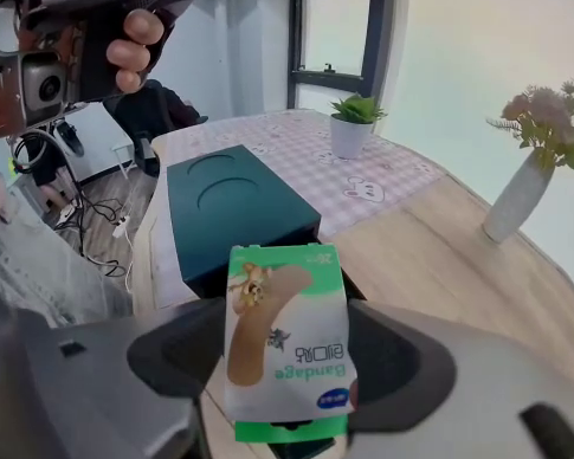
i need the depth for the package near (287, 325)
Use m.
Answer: 0.091 meters
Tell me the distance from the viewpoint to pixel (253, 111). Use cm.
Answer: 165.5 centimeters
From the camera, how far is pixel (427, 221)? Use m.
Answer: 0.283 meters
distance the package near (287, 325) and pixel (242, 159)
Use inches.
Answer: 10.3 inches
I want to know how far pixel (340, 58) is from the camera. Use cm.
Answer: 91.1 centimeters
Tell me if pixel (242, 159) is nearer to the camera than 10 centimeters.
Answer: Nope
